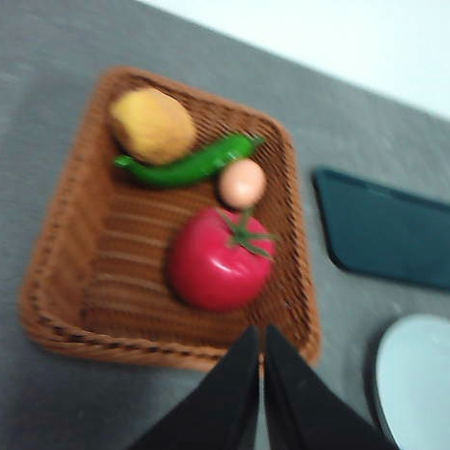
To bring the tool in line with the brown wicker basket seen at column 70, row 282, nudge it left.
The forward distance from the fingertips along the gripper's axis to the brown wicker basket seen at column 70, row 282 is 6.4 inches.
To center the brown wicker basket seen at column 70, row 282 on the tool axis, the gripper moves 5.1 inches to the left and 2.5 inches down.
